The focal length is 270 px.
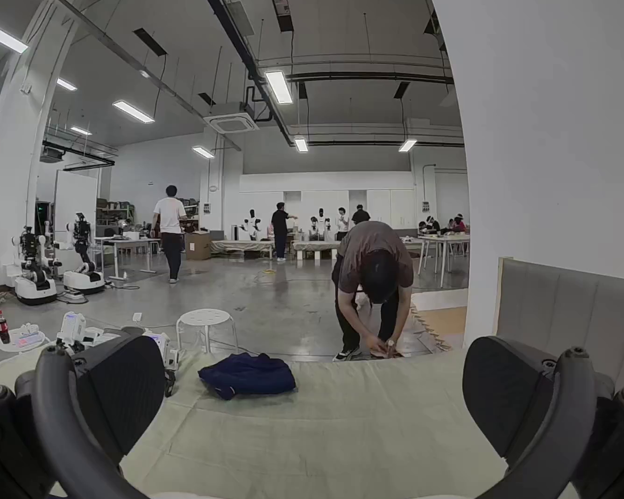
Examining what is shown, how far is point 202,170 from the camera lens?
30.232ft

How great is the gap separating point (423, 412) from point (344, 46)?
22.831 ft

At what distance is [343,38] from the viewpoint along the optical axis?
475.6cm

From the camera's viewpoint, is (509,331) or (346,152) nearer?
(509,331)

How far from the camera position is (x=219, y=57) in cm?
528.6

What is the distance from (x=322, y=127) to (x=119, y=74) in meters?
7.476

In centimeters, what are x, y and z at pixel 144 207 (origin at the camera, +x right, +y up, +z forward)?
(-691.8, 153.6, 944.4)

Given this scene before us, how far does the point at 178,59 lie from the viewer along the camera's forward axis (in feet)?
16.604

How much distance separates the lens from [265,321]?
279.6 centimetres

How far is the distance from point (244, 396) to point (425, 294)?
129.13 inches

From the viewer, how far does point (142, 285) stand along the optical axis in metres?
3.889

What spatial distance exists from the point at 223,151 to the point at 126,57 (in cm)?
572.4

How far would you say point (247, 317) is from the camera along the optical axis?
2892 mm

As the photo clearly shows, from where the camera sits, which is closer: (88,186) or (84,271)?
(84,271)

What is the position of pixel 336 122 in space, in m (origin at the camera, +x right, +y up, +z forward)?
(0.962, 5.044, 9.685)

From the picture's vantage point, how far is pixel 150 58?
4768 mm

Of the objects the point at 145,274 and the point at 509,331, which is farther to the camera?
the point at 145,274

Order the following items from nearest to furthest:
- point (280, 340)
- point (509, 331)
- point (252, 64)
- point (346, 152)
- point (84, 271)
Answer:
point (509, 331) → point (280, 340) → point (84, 271) → point (252, 64) → point (346, 152)

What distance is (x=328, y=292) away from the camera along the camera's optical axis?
4045 mm

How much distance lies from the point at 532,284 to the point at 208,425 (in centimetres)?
109.9

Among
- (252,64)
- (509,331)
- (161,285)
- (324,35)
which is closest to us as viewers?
(509,331)

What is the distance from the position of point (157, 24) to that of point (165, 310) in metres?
5.752

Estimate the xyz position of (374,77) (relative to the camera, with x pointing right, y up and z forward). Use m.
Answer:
(1.157, 3.119, 4.079)
